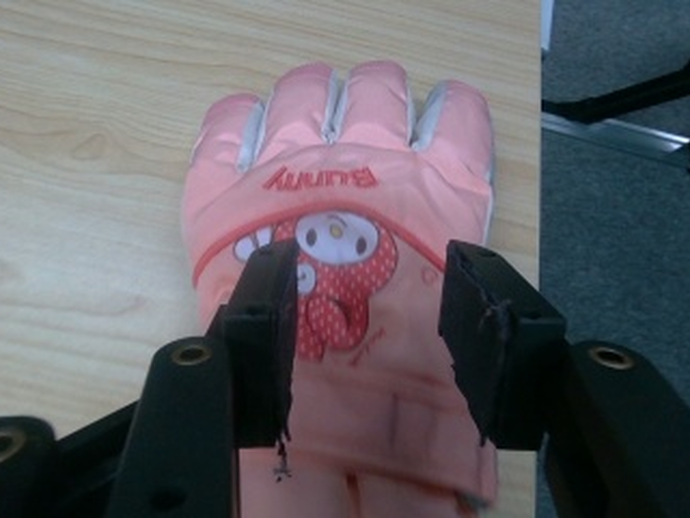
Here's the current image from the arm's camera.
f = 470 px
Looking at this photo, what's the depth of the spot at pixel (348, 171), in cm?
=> 14.0 centimetres.
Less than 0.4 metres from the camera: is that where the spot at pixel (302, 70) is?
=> Yes.
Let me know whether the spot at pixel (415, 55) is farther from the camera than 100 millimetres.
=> Yes.
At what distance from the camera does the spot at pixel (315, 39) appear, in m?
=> 0.231 metres.
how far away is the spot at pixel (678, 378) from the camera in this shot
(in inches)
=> 32.7 inches.
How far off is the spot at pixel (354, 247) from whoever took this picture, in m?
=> 0.131 metres.
